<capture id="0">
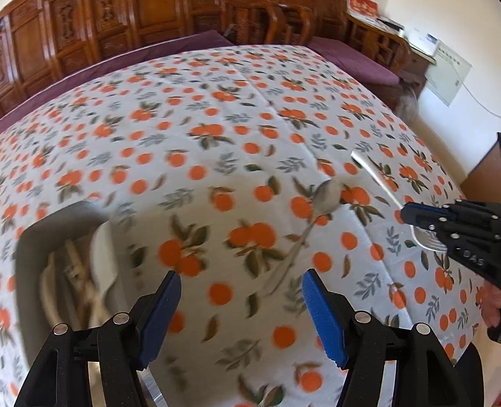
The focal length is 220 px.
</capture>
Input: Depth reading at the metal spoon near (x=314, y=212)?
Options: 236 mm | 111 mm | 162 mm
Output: 236 mm
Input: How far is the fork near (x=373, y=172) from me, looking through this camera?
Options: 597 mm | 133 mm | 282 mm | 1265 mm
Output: 282 mm
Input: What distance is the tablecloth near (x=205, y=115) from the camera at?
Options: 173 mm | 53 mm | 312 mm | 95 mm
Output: 312 mm
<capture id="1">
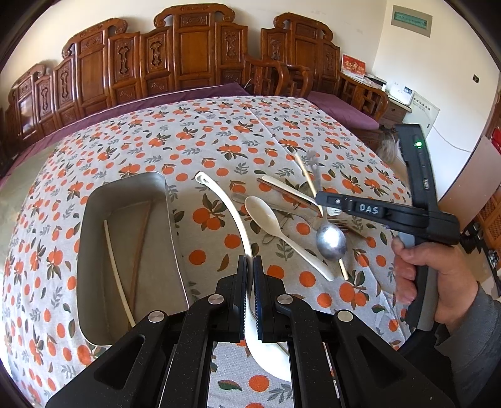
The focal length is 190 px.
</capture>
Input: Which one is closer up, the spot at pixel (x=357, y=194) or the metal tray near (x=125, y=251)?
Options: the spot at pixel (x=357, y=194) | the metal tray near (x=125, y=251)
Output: the metal tray near (x=125, y=251)
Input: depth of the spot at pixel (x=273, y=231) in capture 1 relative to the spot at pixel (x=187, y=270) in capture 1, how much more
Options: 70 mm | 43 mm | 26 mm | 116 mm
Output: 43 mm
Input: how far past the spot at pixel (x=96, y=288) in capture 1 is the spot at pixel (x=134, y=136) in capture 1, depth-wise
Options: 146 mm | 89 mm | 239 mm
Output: 239 mm
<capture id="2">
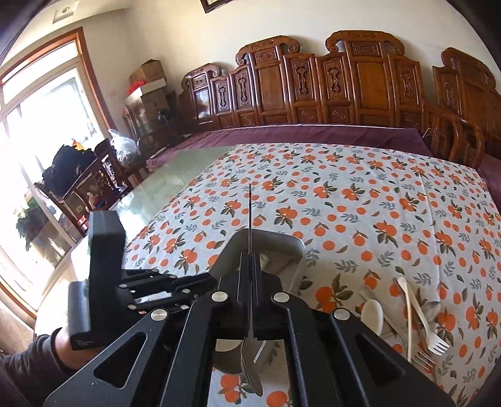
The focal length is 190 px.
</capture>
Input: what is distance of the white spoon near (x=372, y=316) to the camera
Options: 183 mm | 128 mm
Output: 183 mm
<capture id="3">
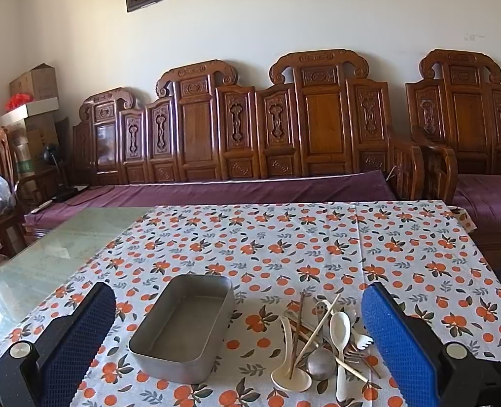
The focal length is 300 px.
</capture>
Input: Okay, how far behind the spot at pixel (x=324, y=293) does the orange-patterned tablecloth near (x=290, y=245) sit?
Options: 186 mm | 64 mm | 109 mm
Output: 186 mm
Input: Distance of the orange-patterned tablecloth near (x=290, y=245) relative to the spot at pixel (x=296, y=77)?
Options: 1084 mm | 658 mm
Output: 1084 mm
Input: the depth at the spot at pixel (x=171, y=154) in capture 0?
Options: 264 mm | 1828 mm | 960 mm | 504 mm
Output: 264 mm
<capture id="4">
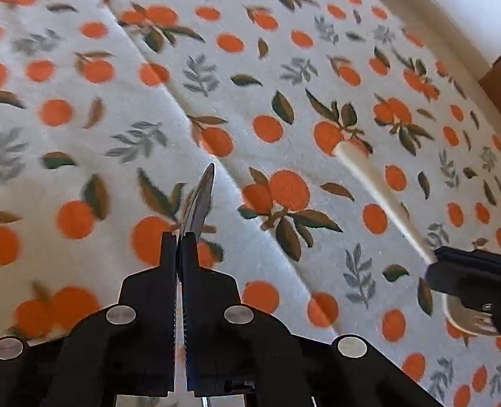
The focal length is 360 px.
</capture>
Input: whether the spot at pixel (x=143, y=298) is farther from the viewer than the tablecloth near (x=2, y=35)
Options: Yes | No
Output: No
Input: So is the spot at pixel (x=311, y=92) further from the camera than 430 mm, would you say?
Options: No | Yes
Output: No
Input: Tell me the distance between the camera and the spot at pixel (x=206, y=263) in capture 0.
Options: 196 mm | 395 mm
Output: 196 mm
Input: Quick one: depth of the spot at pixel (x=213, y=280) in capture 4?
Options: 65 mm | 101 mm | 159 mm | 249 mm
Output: 101 mm
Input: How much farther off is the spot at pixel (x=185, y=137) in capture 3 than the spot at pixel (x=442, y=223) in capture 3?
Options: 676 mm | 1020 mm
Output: 1020 mm
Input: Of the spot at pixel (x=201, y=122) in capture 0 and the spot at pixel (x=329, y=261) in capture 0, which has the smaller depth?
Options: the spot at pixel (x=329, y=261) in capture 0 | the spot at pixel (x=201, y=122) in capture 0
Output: the spot at pixel (x=329, y=261) in capture 0
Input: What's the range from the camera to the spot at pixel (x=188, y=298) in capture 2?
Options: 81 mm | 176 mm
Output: 176 mm
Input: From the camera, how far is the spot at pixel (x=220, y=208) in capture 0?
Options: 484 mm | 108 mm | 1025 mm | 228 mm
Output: 228 mm
